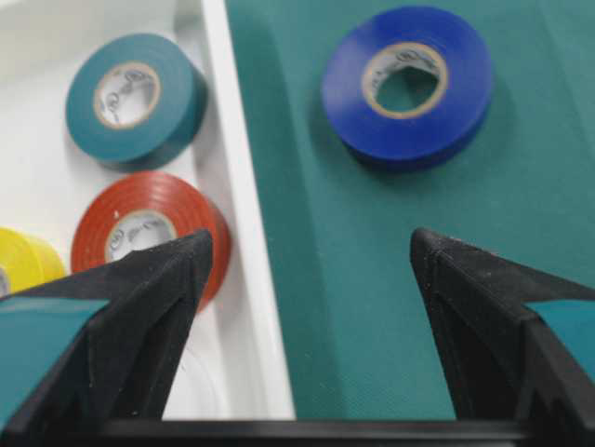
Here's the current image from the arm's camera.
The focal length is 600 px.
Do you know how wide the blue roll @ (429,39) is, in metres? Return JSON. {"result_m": 0.074}
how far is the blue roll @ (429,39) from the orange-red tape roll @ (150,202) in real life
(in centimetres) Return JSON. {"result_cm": 14.7}
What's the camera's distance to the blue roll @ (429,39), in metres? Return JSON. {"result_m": 0.267}
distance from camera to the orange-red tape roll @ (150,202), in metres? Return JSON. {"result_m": 0.281}
